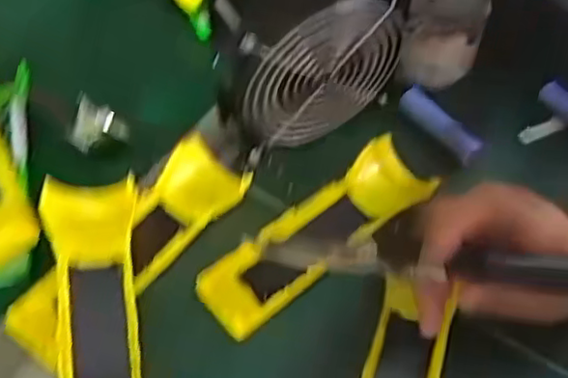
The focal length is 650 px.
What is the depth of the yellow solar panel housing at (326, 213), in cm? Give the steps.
Endpoints: (211, 314), (405, 162)
True size ≈ 15.2 cm
Apparent size = √((405 − 211)² + (314 − 162)²) = 246 px
Distance = focal length × true size / apparent size = 650 × 15.2 / 246 = 40.2 cm
